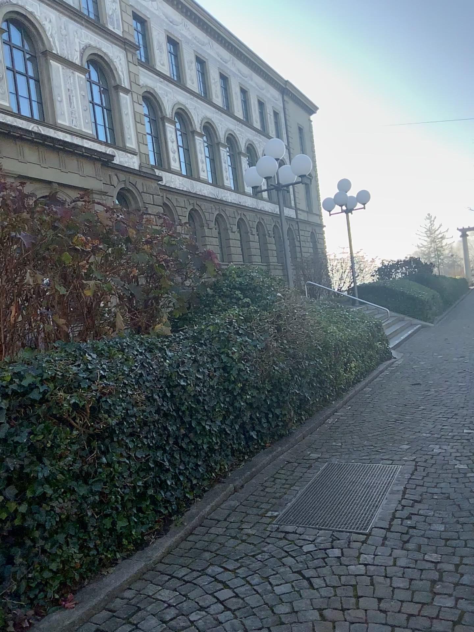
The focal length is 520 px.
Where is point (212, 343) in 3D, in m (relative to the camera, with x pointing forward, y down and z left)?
(4.91, 0.32, 0.22)

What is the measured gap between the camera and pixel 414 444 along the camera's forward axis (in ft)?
16.1

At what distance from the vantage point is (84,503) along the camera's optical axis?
9.74ft

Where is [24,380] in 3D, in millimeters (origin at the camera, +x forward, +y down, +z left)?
(3018, 410, 1217)

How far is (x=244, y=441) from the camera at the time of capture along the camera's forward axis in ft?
16.4

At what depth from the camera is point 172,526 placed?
12.0 ft

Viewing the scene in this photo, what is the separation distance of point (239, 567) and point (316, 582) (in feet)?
1.53

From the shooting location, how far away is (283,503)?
3875mm

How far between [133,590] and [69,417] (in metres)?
1.02

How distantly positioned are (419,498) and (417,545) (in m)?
0.70

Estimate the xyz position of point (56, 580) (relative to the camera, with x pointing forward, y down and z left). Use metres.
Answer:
(2.76, 1.43, 0.94)

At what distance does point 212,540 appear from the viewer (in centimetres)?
339

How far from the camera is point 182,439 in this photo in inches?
161

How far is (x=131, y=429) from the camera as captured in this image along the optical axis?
11.6 ft

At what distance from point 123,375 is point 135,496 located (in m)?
0.80

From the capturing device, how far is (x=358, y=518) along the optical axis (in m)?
3.51
